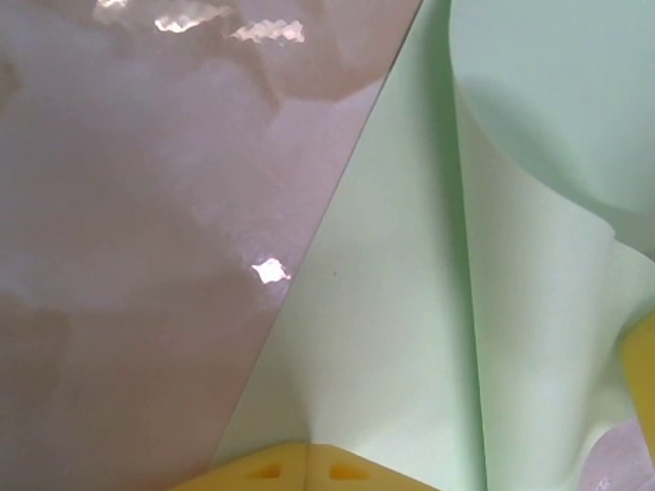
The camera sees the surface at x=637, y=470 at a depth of 7.6 inches.
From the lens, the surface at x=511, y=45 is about 3.1 inches away.
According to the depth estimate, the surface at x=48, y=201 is 2.1 inches from the camera.
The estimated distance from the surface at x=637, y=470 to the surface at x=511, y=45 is 6.9 inches.
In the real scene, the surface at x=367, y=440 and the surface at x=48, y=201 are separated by 2.7 inches, point to point.
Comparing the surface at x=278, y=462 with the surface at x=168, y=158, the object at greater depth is the surface at x=278, y=462.
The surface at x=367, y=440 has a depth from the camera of 3.9 inches.
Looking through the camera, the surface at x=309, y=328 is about 3.2 inches away.
